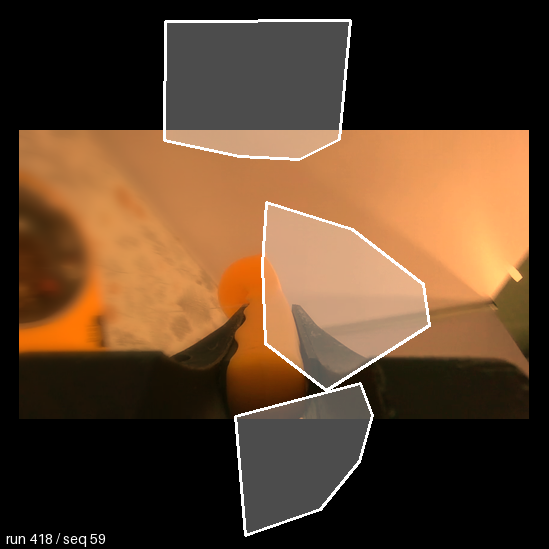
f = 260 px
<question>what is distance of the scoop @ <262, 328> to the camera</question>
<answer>99 millimetres, roughly.</answer>
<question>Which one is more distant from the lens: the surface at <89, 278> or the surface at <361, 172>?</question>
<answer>The surface at <361, 172> is the farther one.</answer>
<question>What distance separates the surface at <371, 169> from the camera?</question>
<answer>490 millimetres, roughly.</answer>
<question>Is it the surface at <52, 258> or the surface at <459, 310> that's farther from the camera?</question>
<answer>That would be the surface at <459, 310>.</answer>
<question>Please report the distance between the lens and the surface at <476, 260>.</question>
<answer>Looks like 755 millimetres.</answer>
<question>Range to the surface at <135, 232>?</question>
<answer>Maybe 450 millimetres.</answer>
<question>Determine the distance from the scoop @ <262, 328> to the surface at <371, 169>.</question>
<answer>489 millimetres</answer>
